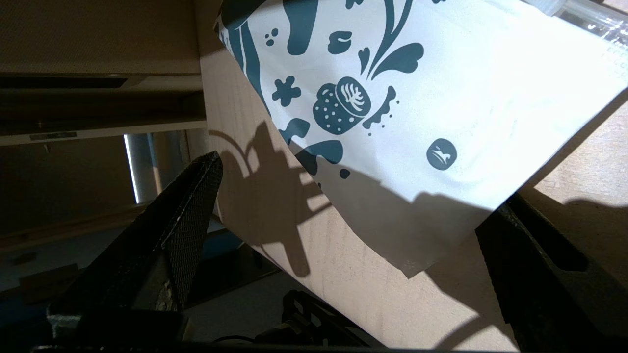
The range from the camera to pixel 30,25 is 26.4 centimetres.
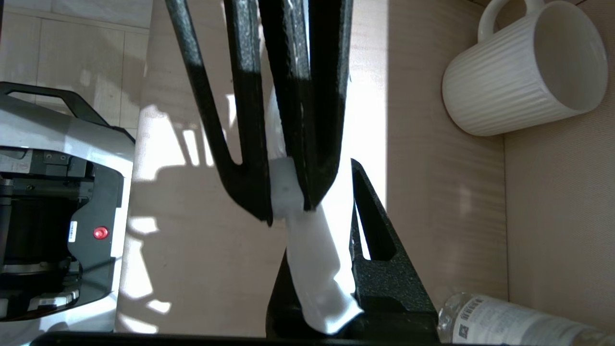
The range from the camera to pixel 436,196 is 29.8 centimetres.
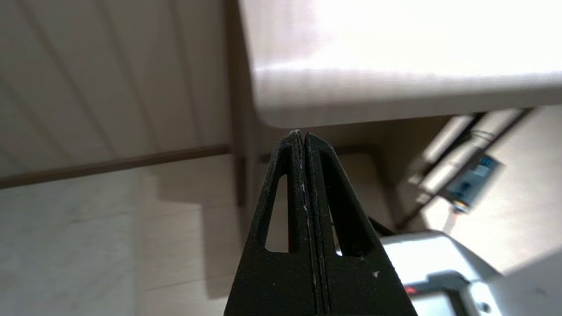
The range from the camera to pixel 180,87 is 88.3 centimetres.
